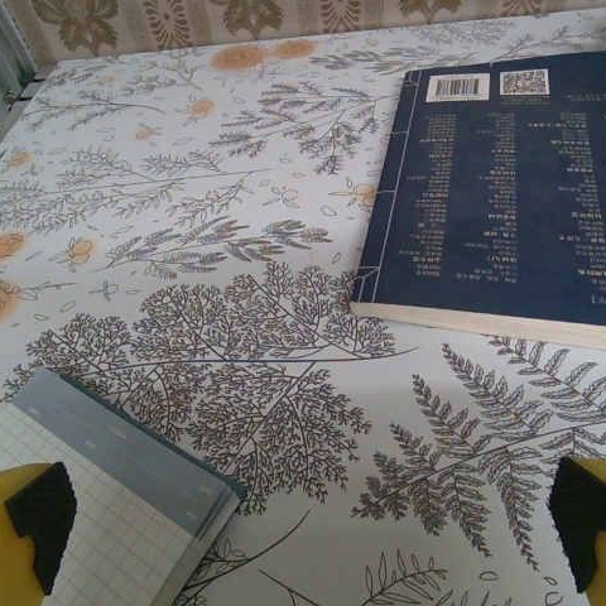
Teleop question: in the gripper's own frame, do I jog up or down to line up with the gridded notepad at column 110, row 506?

down

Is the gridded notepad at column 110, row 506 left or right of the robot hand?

left

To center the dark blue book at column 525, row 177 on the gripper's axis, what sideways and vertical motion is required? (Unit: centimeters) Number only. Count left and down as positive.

[-10, -3]

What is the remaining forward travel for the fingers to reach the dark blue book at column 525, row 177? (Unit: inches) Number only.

6

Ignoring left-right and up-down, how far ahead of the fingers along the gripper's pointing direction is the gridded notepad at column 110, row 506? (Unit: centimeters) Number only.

4

